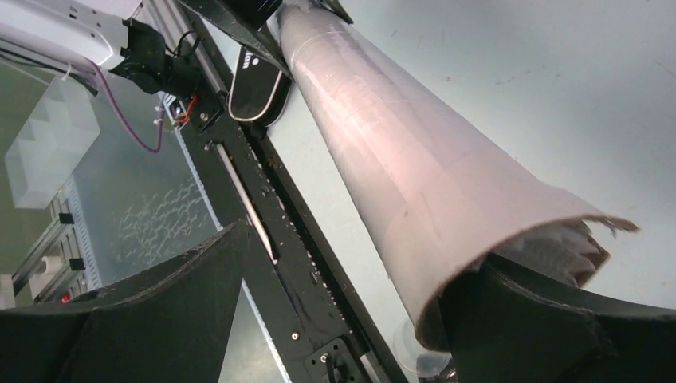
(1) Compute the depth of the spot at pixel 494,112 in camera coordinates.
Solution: The camera is 0.386 m from the spot at pixel 494,112.
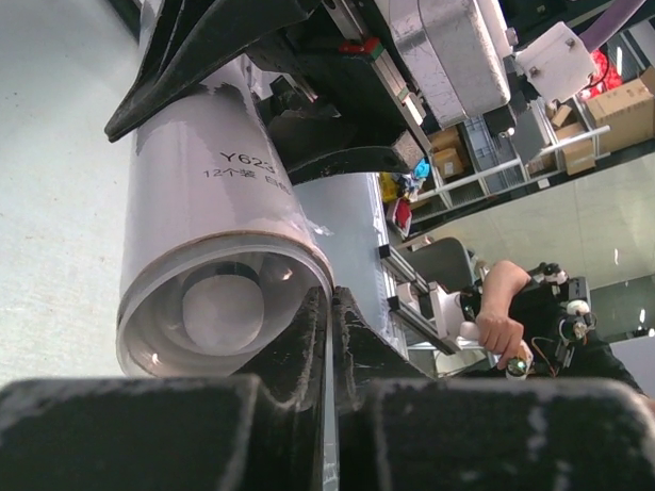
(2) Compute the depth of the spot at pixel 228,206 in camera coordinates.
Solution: The camera is 0.138 m from the spot at pixel 228,206.
